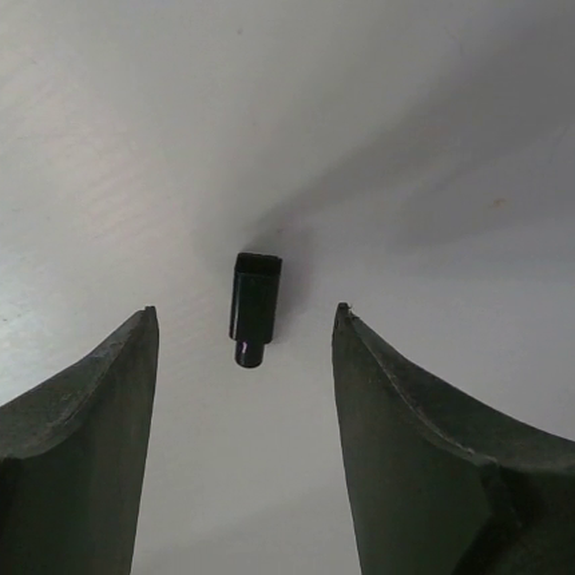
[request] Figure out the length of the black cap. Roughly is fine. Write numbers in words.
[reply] Three centimetres.
